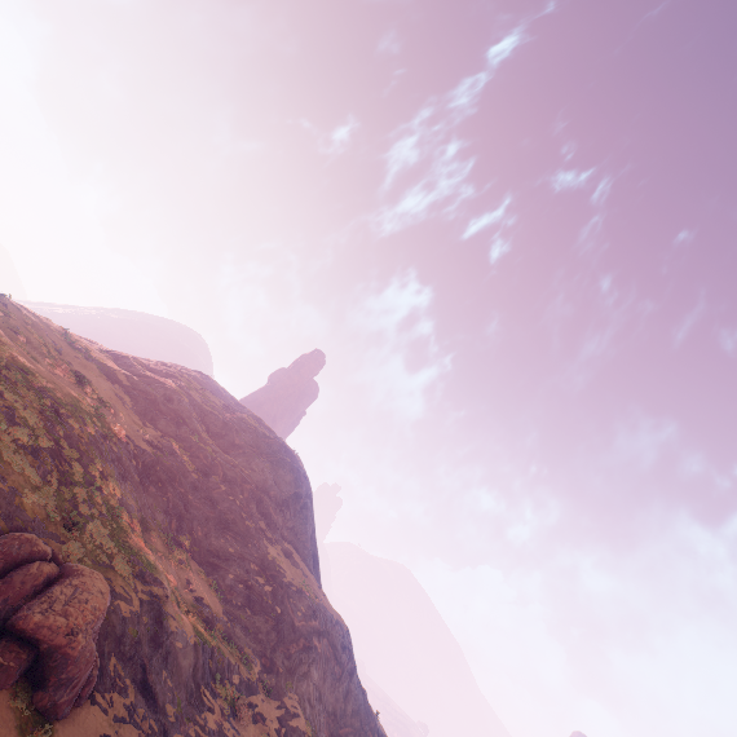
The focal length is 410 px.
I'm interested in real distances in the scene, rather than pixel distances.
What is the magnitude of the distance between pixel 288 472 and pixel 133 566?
110 ft

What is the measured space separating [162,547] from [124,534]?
5929 mm

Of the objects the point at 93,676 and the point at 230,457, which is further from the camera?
the point at 230,457

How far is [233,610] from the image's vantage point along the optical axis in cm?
2708

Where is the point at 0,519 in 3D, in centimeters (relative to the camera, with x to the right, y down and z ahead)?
(-1273, 522, 1362)

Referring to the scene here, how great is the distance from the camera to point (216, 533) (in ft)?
106

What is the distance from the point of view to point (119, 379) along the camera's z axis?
37.0 metres

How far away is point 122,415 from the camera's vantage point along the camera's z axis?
31.1 metres

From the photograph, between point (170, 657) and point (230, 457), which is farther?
point (230, 457)

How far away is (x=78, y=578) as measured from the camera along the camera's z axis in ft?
45.3

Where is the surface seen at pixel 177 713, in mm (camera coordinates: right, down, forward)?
(-8044, 14425, 16601)

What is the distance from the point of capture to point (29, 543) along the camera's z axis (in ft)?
43.5

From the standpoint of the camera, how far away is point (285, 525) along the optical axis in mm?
44983

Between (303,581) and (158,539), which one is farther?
(303,581)

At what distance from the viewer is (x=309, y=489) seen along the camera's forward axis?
5668 cm

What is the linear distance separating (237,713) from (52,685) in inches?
475

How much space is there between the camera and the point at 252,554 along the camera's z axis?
3421 cm

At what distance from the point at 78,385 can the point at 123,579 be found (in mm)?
15877

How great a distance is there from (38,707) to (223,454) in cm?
3183

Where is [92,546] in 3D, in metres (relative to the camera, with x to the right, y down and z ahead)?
(-12.32, 7.92, 17.66)

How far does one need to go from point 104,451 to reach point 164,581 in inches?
344

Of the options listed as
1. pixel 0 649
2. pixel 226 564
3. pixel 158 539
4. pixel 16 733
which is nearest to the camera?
pixel 16 733

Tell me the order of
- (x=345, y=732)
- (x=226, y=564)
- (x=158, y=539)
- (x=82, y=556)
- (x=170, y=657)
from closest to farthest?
(x=82, y=556)
(x=170, y=657)
(x=158, y=539)
(x=226, y=564)
(x=345, y=732)
